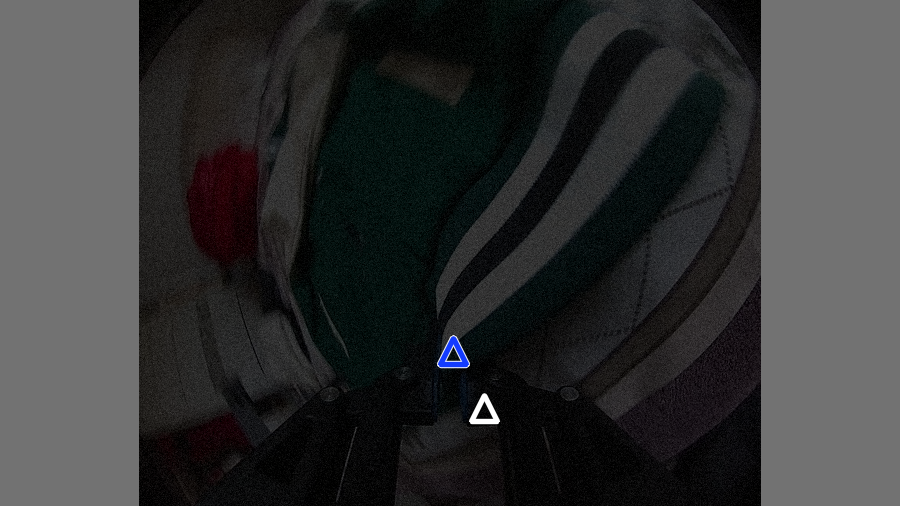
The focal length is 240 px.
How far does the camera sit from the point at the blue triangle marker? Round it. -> From the viewpoint of this photo, the point at the blue triangle marker is 0.09m away.
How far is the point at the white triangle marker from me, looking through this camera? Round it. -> The point at the white triangle marker sits 0.07m from the camera.
